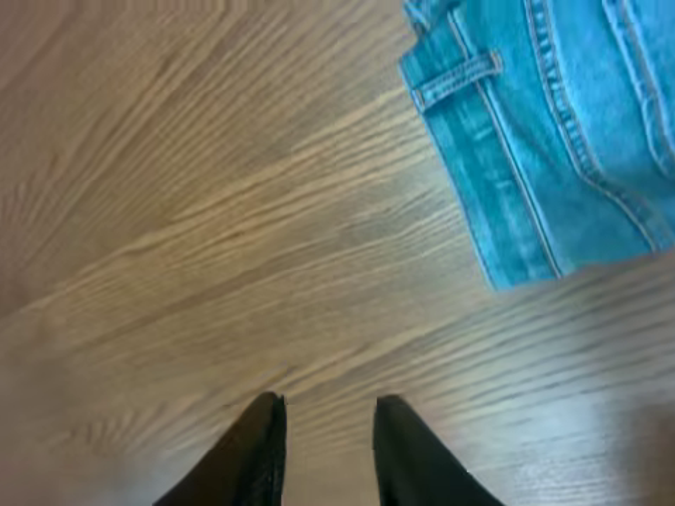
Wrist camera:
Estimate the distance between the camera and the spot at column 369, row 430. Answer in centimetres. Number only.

38.2

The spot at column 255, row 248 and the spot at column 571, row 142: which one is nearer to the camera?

spot at column 571, row 142

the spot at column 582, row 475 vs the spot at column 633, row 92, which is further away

spot at column 582, row 475

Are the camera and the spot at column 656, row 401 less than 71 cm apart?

Yep

